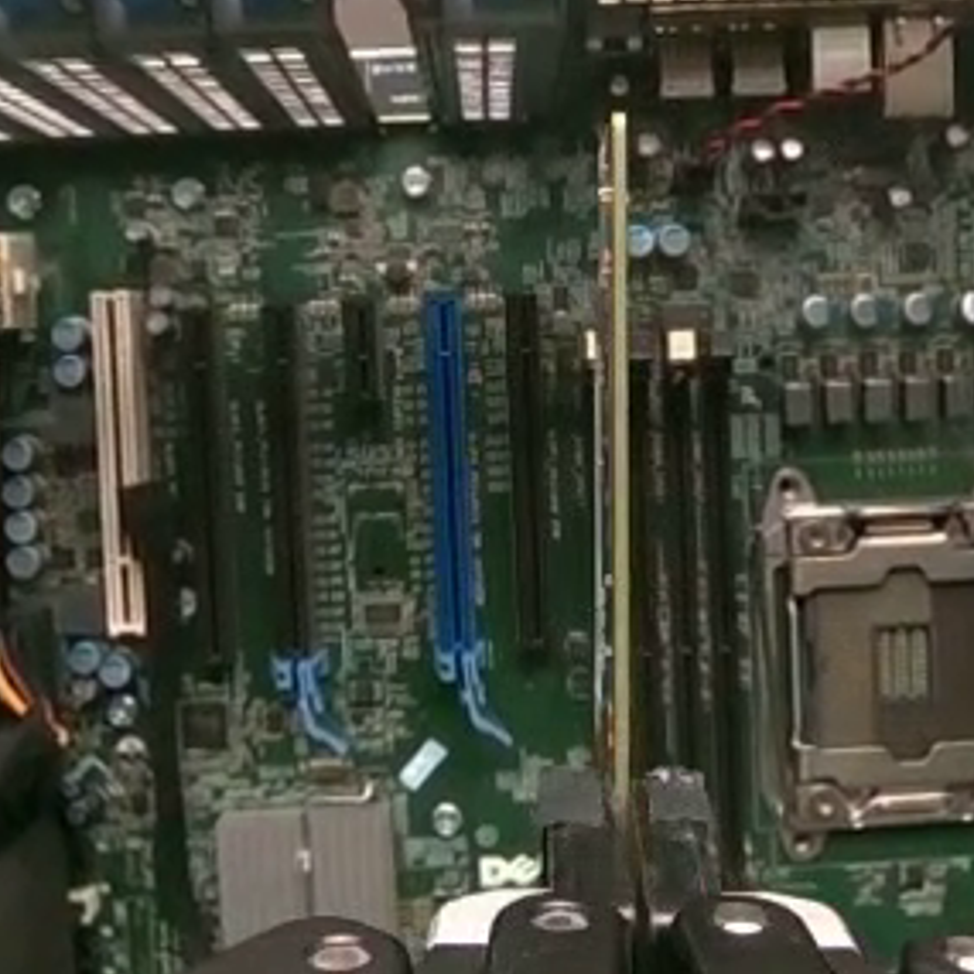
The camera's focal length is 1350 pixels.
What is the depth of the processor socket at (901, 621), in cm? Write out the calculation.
Actual span ≈ 8.4 cm
Edge pixels: (897, 503), (908, 824)
Span in the image = √((908 - 897)² + (824 - 503)²) = 321 px
Depth = focal length × actual span / span in the image = 1350 × 8.4 / 321 = 35.3 cm
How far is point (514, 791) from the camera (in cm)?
35.0
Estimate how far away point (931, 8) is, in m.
0.32
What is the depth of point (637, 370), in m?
0.34
